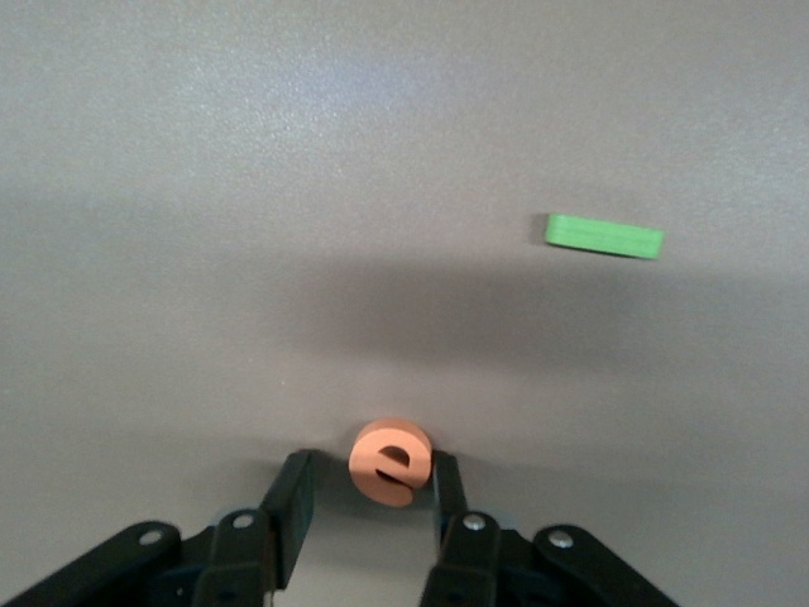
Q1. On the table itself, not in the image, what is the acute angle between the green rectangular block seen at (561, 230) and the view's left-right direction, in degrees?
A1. 8

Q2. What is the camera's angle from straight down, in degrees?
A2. 11

